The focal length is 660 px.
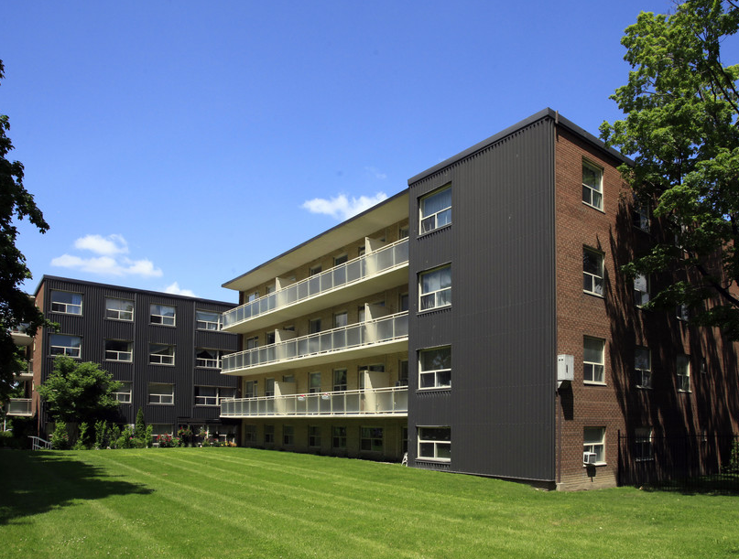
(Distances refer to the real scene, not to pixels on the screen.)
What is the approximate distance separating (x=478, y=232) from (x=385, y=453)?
11.5m

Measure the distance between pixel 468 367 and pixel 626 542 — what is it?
11.4 metres

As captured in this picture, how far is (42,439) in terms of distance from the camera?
4111 cm

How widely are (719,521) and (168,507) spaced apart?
429 inches

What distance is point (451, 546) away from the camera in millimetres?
9880

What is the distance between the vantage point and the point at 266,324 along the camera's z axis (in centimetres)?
4037

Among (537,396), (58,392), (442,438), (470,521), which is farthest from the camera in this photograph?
(58,392)

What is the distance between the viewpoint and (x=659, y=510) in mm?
14233

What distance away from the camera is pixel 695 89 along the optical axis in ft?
69.5

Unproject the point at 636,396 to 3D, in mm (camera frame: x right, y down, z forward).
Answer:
(9149, 4010, 22414)

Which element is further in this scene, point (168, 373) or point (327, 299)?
point (168, 373)

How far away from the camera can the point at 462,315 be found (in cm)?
2225

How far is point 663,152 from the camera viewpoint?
65.9ft

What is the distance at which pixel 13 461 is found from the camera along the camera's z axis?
80.0 feet

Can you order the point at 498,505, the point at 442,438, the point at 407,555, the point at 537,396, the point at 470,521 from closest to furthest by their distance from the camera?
the point at 407,555 → the point at 470,521 → the point at 498,505 → the point at 537,396 → the point at 442,438

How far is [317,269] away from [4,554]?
90.0 ft

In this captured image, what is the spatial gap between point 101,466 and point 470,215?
15587 millimetres

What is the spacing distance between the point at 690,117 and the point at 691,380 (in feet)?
36.1

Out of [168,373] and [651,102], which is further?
[168,373]

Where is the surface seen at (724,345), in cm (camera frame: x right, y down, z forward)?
(1561, 290, 2874)

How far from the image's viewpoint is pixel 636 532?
11414 millimetres

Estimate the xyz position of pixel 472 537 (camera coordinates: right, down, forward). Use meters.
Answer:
(1.67, 4.20, 10.68)

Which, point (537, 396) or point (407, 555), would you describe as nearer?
point (407, 555)
